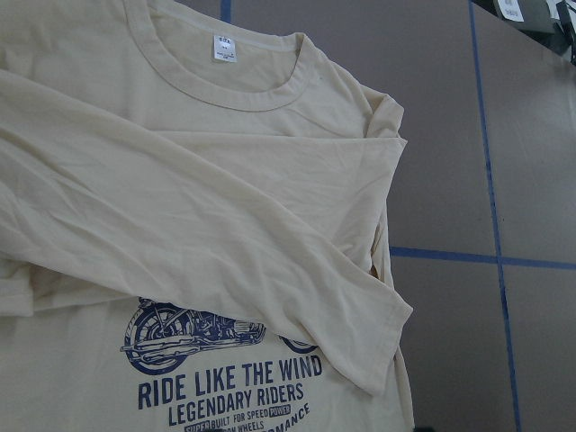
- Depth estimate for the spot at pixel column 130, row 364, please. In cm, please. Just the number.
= 28.9
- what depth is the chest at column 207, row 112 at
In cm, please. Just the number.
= 35.9
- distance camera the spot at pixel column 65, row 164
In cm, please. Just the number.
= 28.9
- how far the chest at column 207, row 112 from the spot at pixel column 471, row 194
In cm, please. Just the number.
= 36.5
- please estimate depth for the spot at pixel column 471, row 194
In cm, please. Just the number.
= 54.6
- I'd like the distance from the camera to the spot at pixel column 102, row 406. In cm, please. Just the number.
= 27.5
